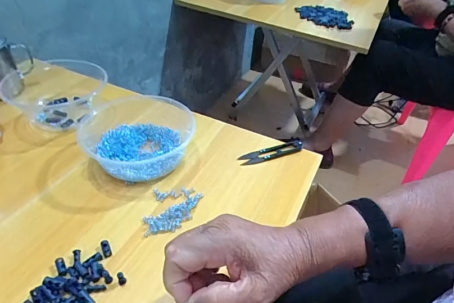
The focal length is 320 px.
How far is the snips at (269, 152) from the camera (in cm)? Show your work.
Endpoints: (237, 160), (301, 142)
Physical size ≈ 10.2 cm
Size in pixels = √((301 - 237)² + (160 - 142)²) = 66 px
Distance from the camera = focal length × physical size / size in pixels = 320 × 10.2 / 66 = 49.5 cm
